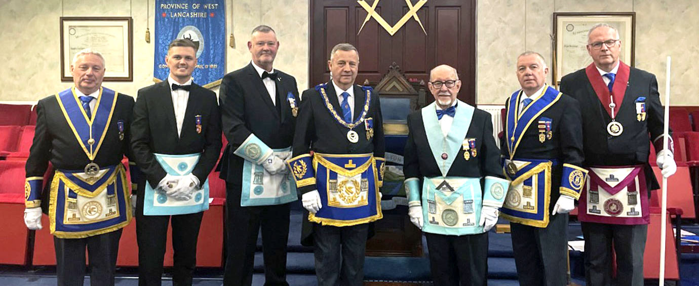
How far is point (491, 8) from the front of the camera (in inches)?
260

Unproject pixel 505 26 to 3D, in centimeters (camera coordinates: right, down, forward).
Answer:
(212, -159, 661)

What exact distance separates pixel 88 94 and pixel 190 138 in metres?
0.54

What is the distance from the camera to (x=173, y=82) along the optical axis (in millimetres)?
2537

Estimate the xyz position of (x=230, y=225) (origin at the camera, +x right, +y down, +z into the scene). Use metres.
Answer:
(-0.64, 0.45, 2.63)

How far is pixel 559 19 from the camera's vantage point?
653 centimetres

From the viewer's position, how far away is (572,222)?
4.66m

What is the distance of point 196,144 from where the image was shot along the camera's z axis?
2529 millimetres

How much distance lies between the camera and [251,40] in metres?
2.65

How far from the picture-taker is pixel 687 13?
21.4 feet

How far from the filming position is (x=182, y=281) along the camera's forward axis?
254cm

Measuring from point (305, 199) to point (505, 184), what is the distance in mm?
981

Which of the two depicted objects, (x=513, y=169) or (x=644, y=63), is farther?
(x=644, y=63)

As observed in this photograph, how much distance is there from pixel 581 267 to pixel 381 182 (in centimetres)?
193

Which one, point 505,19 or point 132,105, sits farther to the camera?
point 505,19

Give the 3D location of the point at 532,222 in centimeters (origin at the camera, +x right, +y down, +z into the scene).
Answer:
(89, 39, 237)

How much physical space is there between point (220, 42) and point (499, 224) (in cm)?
446

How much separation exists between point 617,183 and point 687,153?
354 centimetres

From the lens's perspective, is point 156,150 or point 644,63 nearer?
point 156,150

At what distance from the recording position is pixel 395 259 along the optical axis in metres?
3.37

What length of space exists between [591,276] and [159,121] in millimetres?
2337
